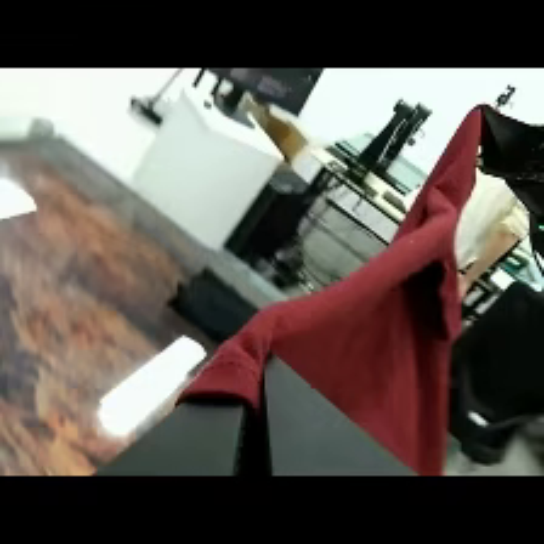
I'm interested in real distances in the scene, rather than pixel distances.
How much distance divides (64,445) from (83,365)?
14.8 centimetres

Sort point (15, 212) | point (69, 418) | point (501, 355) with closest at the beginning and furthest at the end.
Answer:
point (69, 418) < point (15, 212) < point (501, 355)

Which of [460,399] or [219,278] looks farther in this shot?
[460,399]

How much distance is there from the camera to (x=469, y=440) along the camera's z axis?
6.354 feet

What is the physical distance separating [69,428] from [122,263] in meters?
0.42

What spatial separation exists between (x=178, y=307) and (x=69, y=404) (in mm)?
338

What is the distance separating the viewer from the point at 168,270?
1168 mm

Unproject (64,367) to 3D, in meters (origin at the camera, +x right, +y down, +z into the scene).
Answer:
(-0.265, 0.122, 0.817)

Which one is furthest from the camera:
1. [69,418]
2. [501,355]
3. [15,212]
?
[501,355]

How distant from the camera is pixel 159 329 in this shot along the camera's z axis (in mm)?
1007

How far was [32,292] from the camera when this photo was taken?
90.0 centimetres

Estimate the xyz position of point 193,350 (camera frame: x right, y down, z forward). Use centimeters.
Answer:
(-10.5, 12.1, 101.2)

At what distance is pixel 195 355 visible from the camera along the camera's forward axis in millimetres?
1004

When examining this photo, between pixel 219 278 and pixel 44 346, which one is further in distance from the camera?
pixel 219 278

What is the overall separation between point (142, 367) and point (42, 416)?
19.8 centimetres

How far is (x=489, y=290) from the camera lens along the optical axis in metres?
2.70

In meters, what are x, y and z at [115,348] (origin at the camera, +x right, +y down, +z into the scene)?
(-0.215, 0.105, 0.905)

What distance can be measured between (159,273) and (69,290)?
22.2 centimetres

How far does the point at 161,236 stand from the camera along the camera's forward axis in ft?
4.12

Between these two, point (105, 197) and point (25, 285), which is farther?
point (105, 197)

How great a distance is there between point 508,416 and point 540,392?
13.3 cm

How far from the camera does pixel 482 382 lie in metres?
2.01

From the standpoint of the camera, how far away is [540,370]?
1928 millimetres
